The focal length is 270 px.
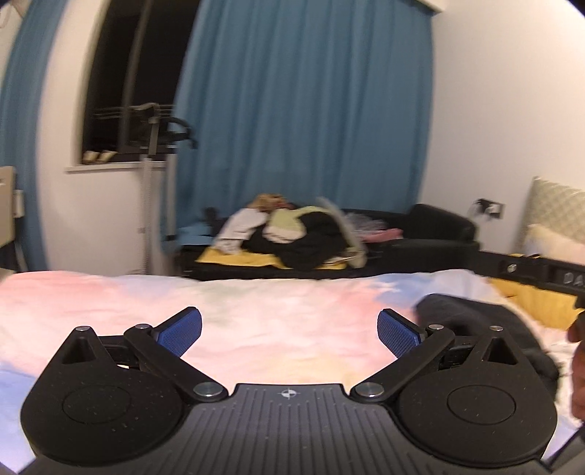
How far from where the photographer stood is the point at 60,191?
1.259 m

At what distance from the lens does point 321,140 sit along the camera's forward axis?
1606 mm

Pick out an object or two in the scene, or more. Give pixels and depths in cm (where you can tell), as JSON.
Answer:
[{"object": "bed", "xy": [255, 311], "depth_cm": 52.9}, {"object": "dark grey garment", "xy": [471, 322]}]

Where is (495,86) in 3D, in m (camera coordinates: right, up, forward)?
(1.278, 0.986, 1.103)

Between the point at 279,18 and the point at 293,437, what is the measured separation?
6.151ft

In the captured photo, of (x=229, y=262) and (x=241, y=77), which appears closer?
(x=229, y=262)

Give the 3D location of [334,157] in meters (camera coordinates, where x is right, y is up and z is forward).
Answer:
(0.293, 0.563, 1.678)

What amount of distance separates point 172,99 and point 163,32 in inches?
20.11

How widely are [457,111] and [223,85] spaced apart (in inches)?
61.19

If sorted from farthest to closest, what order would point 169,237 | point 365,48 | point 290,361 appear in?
point 365,48
point 169,237
point 290,361

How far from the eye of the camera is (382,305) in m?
0.602

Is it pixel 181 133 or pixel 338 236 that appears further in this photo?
pixel 338 236

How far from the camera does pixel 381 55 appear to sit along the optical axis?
58.71 inches

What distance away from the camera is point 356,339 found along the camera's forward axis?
48.0 cm

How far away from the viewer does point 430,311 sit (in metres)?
0.517

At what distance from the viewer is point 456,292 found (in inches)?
26.70

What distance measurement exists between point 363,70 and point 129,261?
6.471 feet

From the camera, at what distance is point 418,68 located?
1587mm
